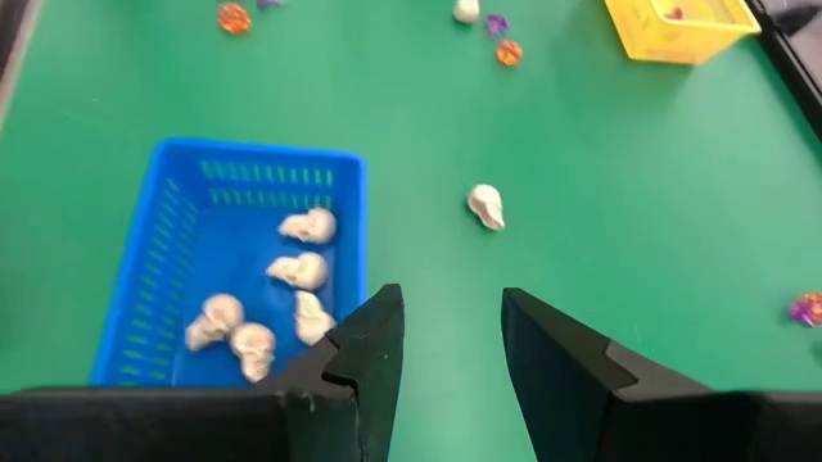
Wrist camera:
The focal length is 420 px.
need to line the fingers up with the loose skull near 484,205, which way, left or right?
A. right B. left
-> A
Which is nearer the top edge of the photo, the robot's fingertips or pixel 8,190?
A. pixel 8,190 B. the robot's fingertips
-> A
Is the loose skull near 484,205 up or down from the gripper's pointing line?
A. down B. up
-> A
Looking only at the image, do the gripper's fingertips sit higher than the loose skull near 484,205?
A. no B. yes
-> A
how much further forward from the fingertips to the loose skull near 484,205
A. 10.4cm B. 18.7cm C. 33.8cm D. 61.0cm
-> B
